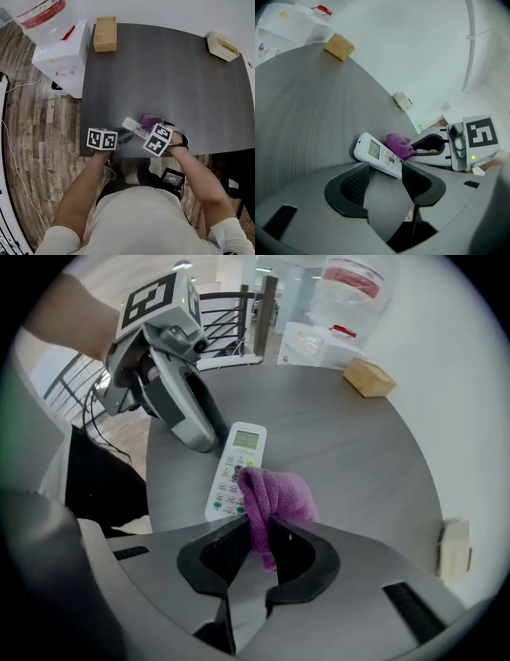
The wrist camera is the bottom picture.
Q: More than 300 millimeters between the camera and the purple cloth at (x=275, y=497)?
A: no
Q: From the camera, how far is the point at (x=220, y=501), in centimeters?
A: About 13.5 centimeters from the camera.
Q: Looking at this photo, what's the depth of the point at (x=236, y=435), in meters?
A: Looks like 0.174 meters.
